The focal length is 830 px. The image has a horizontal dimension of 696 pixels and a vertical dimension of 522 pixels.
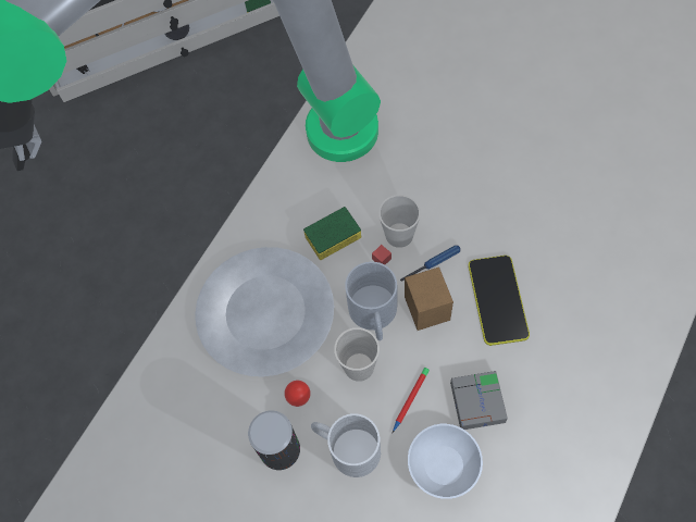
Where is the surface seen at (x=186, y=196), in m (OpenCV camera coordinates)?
(-0.501, -0.201, 2.558)

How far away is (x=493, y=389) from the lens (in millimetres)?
1326

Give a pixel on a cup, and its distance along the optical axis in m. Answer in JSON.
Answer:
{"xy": [357, 352], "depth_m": 1.389}

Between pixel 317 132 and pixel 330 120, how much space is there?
12.0cm

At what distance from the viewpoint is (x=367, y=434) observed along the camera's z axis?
1.331 metres

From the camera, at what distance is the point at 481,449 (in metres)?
1.315

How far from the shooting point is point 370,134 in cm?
154.4

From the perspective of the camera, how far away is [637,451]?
1300mm

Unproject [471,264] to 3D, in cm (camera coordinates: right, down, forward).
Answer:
(21.6, 0.7, 144.7)

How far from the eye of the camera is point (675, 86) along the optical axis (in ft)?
5.237

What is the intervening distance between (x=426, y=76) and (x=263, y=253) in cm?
49.7

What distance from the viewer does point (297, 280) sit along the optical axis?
1.453m

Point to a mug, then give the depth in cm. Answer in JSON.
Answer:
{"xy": [372, 293], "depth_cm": 143.8}

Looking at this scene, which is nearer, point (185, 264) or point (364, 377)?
point (364, 377)

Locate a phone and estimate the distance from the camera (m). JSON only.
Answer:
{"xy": [498, 300], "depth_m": 1.415}

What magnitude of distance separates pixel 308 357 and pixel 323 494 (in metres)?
0.224

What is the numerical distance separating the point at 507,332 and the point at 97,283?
57.57 inches

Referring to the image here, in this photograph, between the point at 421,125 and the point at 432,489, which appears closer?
the point at 432,489

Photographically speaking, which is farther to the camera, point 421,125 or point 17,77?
point 421,125

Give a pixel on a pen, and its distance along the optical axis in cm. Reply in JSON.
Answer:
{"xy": [410, 398], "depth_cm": 134.7}

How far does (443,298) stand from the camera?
4.397 feet
